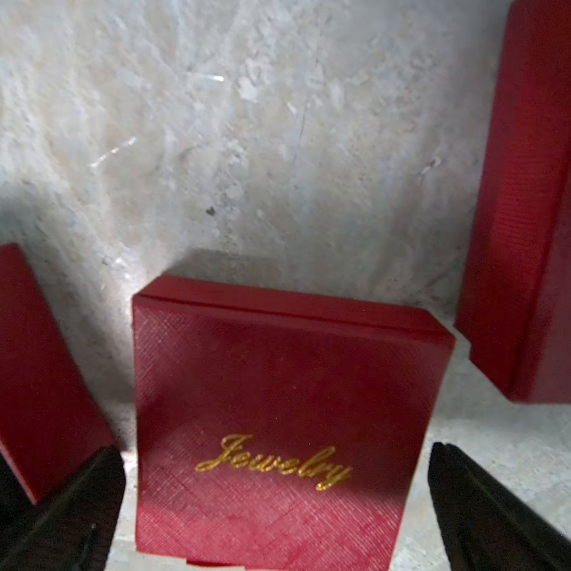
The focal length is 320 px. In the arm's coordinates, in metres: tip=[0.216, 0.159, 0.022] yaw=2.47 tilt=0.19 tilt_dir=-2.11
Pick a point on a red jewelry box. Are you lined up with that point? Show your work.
Red jewelry box: pixel (285, 387)
Going straight down, the gripper lands at: (272, 465)
Offset right in the picture ≈ 0.004 m
Offset up in the picture ≈ 0.026 m
Picture right, in the arm's axes = (cos(yaw), sin(yaw)) = (cos(2.47), sin(2.47)) = (-0.783, 0.622)
Picture up, in the arm's axes = (-sin(yaw), cos(yaw)) = (-0.622, -0.783)
Move = offset right × picture right + offset up × picture up = 0.004 × (-0.783, 0.622) + 0.026 × (-0.622, -0.783) = (-0.019, -0.018) m
New position = tip + move = (0.216, 0.159) + (-0.019, -0.018) = (0.197, 0.141) m
Length of the move = √((-0.019)² + (-0.018)²) = 0.026 m
Lined up (within 0.02 m)? 0.026 ≥ 0.02, so no
